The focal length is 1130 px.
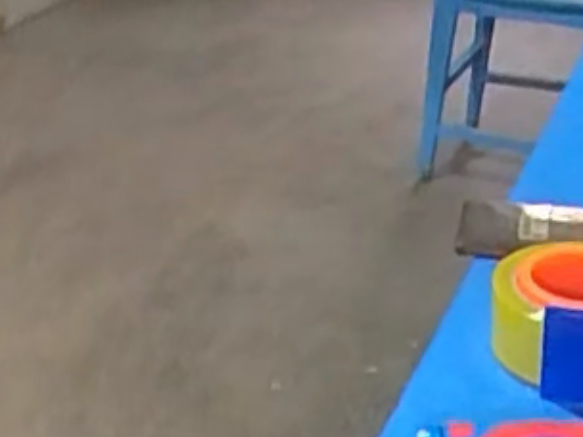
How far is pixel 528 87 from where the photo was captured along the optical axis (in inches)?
98.21

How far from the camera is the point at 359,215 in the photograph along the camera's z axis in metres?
2.139

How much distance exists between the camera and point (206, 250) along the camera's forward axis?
2002mm

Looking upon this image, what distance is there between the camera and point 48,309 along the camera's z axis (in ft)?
6.410

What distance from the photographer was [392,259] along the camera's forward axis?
77.11 inches

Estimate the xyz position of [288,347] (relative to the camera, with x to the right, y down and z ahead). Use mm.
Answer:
(-3, 195, 1728)

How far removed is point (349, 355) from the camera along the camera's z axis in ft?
5.655

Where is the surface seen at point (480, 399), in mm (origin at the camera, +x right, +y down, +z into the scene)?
(109, 104, 651)

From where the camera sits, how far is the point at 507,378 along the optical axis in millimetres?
651

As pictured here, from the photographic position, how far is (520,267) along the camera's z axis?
2.218 ft

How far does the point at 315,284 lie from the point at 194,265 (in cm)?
21.5

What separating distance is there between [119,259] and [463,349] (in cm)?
141.7

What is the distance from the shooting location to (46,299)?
1974 mm

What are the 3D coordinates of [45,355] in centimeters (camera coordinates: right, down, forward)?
(-38.4, 21.3, 181.9)
